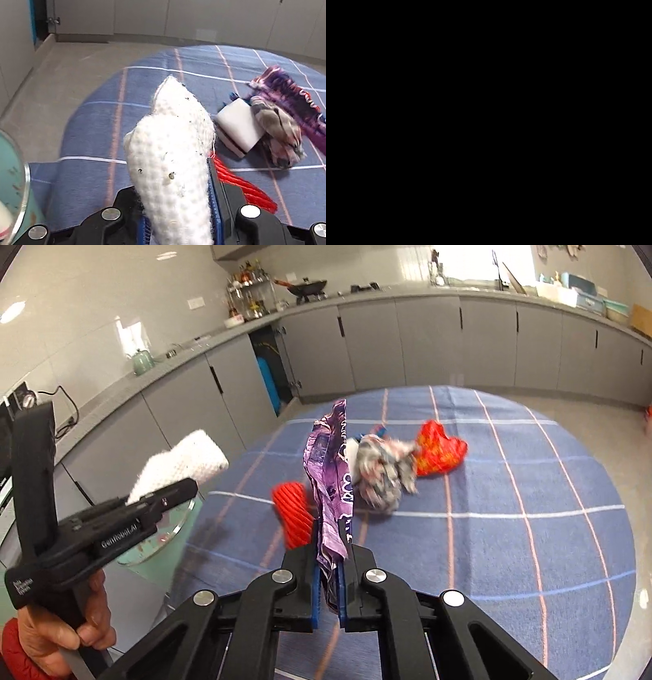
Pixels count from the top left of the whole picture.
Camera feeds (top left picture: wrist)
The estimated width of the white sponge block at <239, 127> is 0.059m.
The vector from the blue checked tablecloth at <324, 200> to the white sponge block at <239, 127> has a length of 0.143m.
